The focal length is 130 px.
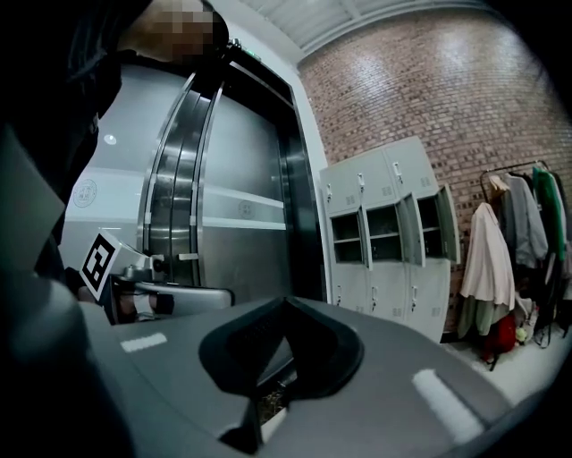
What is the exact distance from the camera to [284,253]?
3.398 ft

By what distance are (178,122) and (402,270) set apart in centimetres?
170.5

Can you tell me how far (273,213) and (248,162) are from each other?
42.5 centimetres

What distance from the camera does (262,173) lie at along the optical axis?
39.51 inches

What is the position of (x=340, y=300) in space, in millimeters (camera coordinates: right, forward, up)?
(456, 1043, -628)

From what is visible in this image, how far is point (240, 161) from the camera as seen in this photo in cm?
86.9

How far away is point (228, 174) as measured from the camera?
784 millimetres

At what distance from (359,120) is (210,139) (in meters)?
1.721

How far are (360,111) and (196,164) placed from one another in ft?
6.483

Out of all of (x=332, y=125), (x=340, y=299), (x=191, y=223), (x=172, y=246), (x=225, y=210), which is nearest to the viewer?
(x=172, y=246)

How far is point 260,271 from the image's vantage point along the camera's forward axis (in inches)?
33.22

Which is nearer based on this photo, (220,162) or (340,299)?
(220,162)

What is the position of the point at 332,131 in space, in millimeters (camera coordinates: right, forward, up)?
(608, 1564, 1303)

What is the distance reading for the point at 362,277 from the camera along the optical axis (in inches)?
37.00

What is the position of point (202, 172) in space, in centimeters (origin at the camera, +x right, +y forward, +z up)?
(-43.2, 59.3, 28.2)

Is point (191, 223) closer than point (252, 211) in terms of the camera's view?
Yes

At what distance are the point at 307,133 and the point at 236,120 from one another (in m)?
0.820

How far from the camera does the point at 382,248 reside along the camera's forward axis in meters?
1.042

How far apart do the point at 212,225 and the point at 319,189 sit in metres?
0.968

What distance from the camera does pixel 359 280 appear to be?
3.126 ft

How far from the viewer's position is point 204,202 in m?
0.653

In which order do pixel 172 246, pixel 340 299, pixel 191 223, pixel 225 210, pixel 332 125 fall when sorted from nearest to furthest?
pixel 172 246 → pixel 191 223 → pixel 225 210 → pixel 340 299 → pixel 332 125
